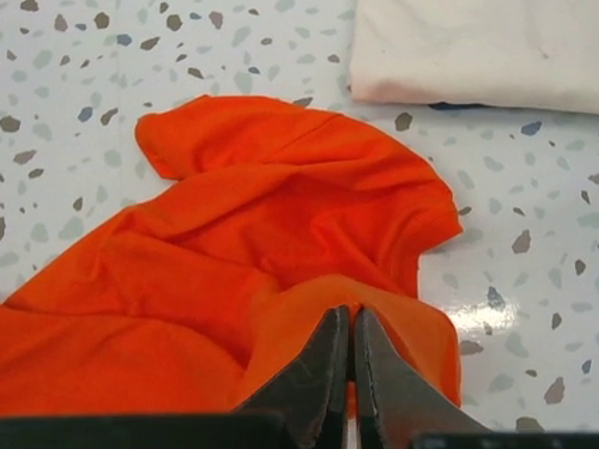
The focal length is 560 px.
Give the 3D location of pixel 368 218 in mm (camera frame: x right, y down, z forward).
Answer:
(56, -4, 443)

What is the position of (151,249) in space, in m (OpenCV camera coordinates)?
(-0.113, 0.020, 0.440)

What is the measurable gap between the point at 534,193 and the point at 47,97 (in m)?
0.446

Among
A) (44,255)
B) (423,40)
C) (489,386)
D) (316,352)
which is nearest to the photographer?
(316,352)

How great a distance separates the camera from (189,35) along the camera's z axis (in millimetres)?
540

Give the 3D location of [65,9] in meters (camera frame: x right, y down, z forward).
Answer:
(-0.224, -0.207, 0.569)

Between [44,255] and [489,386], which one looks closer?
[489,386]

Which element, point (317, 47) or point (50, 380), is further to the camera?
point (317, 47)

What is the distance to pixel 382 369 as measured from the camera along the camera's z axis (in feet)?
0.318

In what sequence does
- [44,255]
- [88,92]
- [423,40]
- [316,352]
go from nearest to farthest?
[316,352], [423,40], [44,255], [88,92]

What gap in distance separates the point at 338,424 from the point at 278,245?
364 millimetres

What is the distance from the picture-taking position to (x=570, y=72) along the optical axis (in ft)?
1.371

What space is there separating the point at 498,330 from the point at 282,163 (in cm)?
21.3

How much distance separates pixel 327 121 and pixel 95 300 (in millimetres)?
234

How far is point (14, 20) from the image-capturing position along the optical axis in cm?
57.4

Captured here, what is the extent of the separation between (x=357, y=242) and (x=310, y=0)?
9.70 inches

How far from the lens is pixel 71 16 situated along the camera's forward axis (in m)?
0.566

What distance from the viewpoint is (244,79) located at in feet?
1.698

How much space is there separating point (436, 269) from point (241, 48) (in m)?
0.272

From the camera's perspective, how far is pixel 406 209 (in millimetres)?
430

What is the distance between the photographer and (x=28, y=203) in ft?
1.670

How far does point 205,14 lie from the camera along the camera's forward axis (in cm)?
54.5
